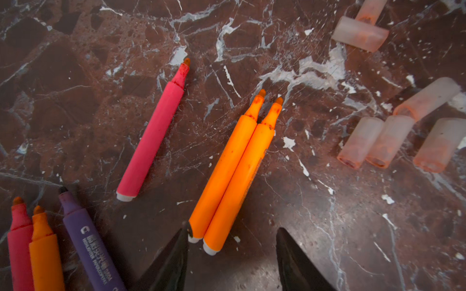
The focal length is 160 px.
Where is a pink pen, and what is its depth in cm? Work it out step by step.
Position in the image: (153, 133)
Endpoints: (123, 201), (189, 60)
Size in the image = sqrt((189 - 123)**2 + (201 - 60)**2) = 156 px
Actual size ~ 12.3 cm
Depth = focal length * actual size / size in the image = 160 * 12.3 / 156 = 12.6 cm
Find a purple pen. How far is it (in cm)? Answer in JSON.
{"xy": [88, 241], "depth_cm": 13.0}
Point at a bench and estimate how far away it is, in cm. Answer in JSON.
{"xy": [75, 75], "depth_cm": 16.2}
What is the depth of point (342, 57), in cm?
13.9
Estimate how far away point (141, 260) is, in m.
0.14
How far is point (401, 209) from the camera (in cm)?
12.1
